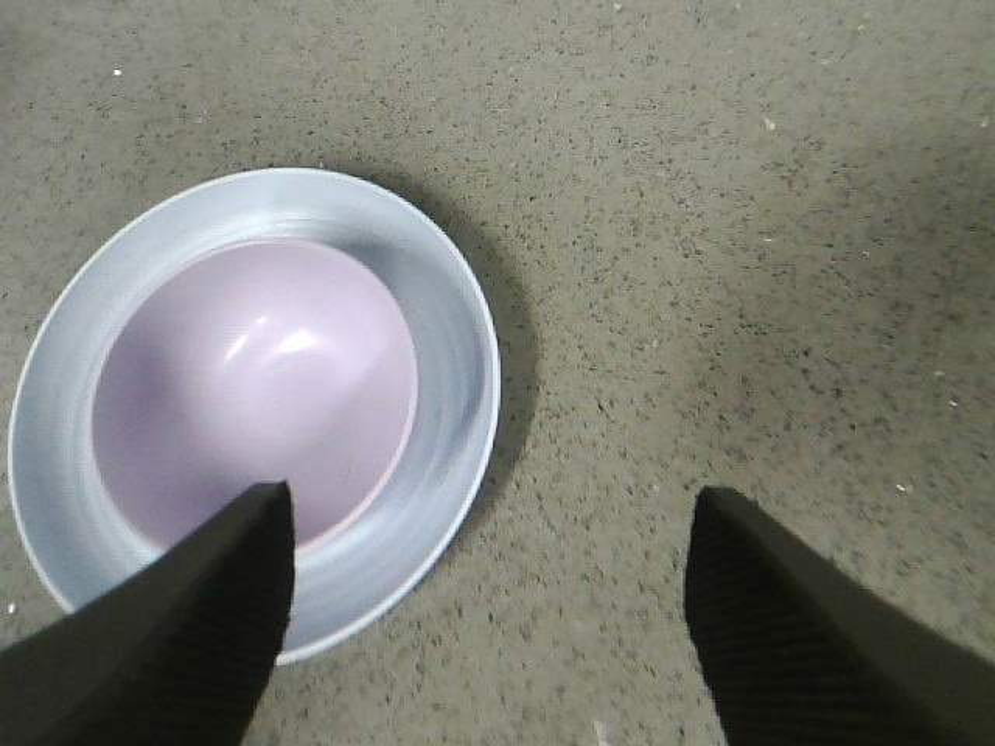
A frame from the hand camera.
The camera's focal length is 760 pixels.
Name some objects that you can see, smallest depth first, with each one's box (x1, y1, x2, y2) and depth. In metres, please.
1. light blue bowl: [8, 169, 501, 664], 0.335 m
2. pink bowl: [92, 239, 417, 549], 0.360 m

